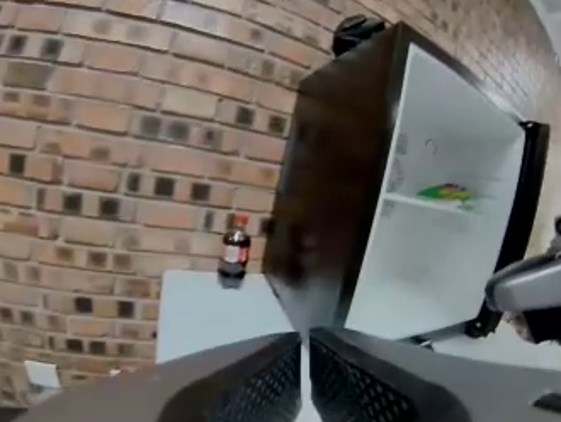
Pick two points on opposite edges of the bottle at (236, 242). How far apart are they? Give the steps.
Physical span ≈ 14.6 cm
Endpoints: (229, 285), (241, 215)
Apparent span = √((241 − 229)² + (285 − 215)²) = 71 px
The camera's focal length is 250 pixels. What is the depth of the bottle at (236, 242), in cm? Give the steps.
Distance from the camera = focal length × physical span ÷ apparent span = 250 × 14.6 ÷ 71 = 51.4 cm
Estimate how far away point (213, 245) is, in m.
0.561
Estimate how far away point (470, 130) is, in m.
0.477
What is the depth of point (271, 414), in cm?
7.9
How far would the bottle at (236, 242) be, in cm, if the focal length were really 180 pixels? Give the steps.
Distance from the camera = focal length × physical span ÷ apparent span = 180 × 14.6 ÷ 71 = 37.0 cm
